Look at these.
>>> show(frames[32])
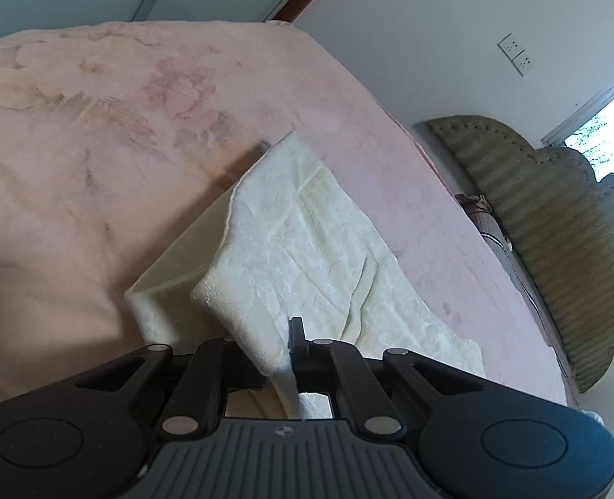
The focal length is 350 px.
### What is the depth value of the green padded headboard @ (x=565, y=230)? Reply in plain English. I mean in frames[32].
Somewhere near 51.7 in.

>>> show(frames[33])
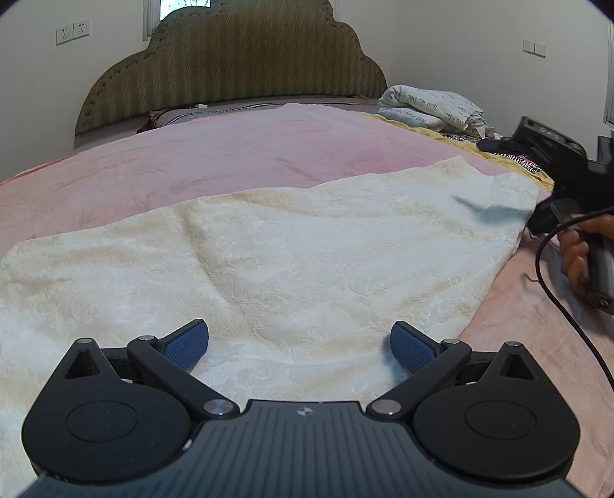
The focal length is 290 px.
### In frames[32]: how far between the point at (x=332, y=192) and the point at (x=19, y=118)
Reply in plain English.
~7.8 in

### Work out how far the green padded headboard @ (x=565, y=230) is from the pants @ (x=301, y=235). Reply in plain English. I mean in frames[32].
Just about 65.4 in.

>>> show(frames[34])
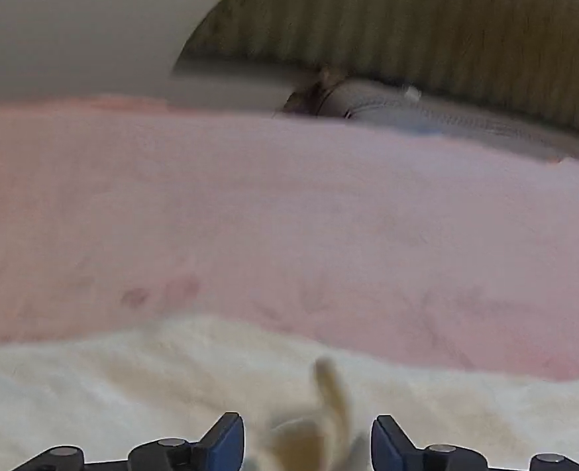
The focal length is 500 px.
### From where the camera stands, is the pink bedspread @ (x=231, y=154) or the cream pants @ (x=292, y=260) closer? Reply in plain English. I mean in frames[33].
Pretty sure it's the cream pants.

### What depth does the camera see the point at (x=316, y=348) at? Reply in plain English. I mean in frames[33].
That's 5.4 in.

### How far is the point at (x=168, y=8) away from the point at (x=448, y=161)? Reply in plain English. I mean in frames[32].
About 48.3 in.

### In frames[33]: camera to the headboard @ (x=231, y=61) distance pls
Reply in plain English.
It's 46.4 in away.

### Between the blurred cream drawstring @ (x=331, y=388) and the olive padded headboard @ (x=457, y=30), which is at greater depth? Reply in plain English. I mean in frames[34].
The olive padded headboard is further away.

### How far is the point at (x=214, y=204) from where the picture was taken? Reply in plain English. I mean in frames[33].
Looks like 8.9 in.

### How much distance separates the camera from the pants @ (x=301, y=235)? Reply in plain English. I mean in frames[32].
7.8 in.

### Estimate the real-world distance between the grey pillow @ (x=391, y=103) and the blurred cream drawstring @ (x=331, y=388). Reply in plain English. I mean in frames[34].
Straight line: 38.7 in.

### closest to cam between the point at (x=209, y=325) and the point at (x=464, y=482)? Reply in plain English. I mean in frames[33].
The point at (x=464, y=482) is in front.

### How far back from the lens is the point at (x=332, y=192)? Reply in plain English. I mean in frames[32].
It's about 9.3 in away.

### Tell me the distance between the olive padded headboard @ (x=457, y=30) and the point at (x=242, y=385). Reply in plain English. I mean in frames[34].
Close to 56.2 in.

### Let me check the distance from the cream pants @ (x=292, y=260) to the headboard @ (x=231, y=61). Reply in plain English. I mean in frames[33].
Just about 57.4 in.

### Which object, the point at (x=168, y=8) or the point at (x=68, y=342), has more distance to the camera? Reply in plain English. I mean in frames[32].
My answer is the point at (x=168, y=8).

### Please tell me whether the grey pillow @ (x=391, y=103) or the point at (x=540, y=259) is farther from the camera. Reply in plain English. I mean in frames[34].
The grey pillow @ (x=391, y=103), I'd say.

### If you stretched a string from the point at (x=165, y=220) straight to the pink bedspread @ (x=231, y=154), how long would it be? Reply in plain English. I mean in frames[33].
They're about 9.1 in apart.

